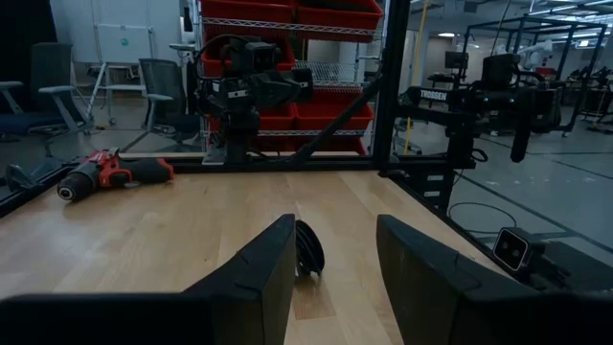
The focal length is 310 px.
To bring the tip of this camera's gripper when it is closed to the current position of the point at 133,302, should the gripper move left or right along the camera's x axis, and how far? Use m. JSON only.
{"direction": "left", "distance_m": 0.030}

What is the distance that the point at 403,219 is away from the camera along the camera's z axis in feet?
1.76

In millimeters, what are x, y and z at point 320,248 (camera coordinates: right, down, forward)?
(14, 89, 377)

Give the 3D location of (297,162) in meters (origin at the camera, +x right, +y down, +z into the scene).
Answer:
(-0.027, -0.031, 0.760)

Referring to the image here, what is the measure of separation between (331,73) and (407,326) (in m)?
2.33

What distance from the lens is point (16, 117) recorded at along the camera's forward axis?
8.007ft

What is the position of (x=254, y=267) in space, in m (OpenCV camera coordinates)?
(-0.012, 0.020, 0.068)

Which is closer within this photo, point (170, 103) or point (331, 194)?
point (331, 194)

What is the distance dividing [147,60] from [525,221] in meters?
3.60

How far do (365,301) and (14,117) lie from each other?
323.9 cm

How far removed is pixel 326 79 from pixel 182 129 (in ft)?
5.11

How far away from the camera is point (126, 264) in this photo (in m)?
0.39

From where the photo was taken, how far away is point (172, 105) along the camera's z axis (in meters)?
3.01

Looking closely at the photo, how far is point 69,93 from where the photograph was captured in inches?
95.88

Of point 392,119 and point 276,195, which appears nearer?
point 276,195

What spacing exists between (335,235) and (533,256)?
25.8 centimetres

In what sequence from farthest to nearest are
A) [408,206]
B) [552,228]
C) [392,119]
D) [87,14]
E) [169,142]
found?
[87,14], [169,142], [552,228], [392,119], [408,206]

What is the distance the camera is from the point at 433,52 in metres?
4.69

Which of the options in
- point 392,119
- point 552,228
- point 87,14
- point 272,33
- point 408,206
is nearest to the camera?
point 408,206

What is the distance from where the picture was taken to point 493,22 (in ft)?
14.94

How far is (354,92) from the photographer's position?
7.116ft

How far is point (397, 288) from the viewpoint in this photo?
3.45 inches

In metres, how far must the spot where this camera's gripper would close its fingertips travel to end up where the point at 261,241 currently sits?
0.04

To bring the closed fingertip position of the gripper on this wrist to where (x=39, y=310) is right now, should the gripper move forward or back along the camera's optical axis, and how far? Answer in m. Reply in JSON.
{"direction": "back", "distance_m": 0.074}

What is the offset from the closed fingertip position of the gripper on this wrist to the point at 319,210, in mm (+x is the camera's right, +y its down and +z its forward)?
(9, 45, 452)

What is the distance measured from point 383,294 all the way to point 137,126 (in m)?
4.74

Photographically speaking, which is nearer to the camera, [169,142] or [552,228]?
[552,228]
